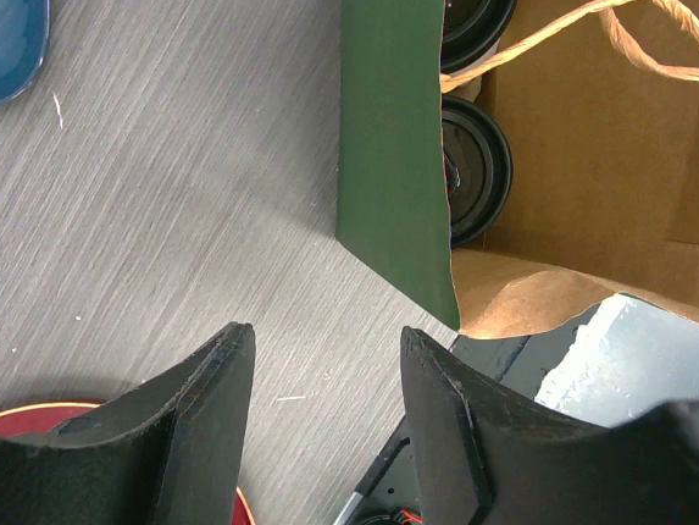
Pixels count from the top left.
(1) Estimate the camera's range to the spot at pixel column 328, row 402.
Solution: approximately 42.4 centimeters
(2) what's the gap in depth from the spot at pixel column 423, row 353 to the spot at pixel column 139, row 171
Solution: approximately 25.2 centimeters
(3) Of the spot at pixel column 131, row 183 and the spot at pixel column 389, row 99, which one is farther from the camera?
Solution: the spot at pixel column 131, row 183
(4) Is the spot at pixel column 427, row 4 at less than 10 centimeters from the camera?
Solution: nope
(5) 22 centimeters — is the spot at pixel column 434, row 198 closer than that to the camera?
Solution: yep
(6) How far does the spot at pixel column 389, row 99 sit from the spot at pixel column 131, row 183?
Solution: approximately 25.5 centimeters
